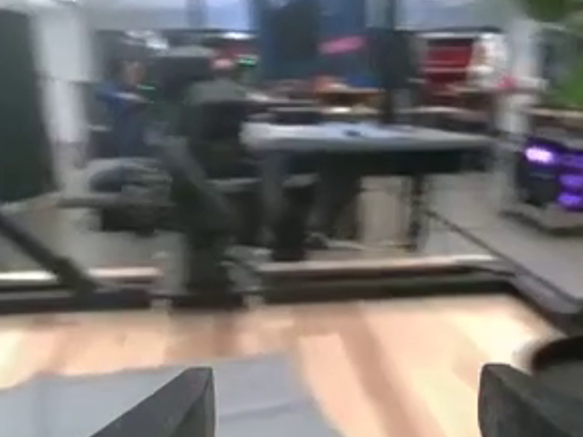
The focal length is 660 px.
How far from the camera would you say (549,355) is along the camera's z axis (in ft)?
1.313

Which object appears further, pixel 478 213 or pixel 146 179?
pixel 478 213

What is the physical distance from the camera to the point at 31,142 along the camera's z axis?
4685mm

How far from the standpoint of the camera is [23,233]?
74.3 centimetres

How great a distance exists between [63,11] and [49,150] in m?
0.968

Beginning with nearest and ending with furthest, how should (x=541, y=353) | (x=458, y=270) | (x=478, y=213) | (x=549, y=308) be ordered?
(x=541, y=353) < (x=549, y=308) < (x=458, y=270) < (x=478, y=213)

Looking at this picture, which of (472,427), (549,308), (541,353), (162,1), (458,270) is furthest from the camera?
(162,1)

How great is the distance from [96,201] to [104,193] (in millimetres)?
28

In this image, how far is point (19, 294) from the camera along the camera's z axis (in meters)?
0.768

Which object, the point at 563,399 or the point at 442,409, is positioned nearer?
the point at 563,399

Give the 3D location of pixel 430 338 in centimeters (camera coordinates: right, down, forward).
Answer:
(14.1, 12.3, 66.5)

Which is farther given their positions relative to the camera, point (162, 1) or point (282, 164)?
point (162, 1)

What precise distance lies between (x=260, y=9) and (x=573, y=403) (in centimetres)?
143.7

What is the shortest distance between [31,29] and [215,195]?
4626mm

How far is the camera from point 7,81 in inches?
177.67

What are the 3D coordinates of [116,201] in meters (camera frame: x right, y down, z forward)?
(-0.299, -0.028, 1.128)

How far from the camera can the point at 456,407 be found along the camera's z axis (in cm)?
51.9

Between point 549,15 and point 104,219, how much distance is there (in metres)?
0.928

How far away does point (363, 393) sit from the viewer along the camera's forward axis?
548 millimetres

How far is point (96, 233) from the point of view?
1.142 m

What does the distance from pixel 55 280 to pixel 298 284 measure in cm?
29.2

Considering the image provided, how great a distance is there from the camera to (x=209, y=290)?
0.769 meters

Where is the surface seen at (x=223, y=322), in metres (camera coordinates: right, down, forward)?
(-0.075, 0.115, 0.718)
